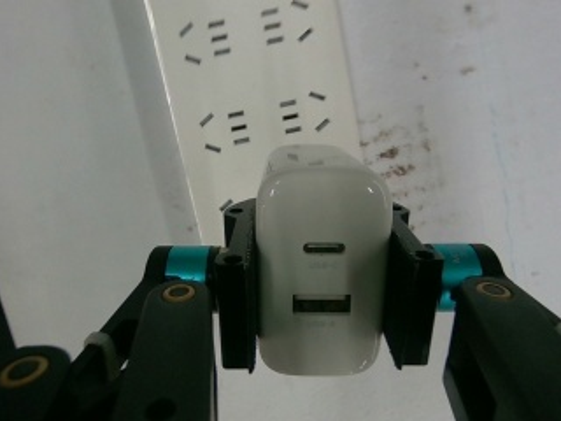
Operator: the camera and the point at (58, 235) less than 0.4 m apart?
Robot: yep
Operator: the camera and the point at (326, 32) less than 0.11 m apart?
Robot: nope
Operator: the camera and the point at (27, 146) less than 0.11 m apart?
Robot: nope
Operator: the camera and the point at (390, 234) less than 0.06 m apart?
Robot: nope
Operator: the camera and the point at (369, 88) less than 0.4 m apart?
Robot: yep
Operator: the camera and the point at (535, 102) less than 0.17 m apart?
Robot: nope
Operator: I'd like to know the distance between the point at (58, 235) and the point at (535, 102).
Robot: about 0.278 m
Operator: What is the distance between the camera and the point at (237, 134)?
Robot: about 0.180 m
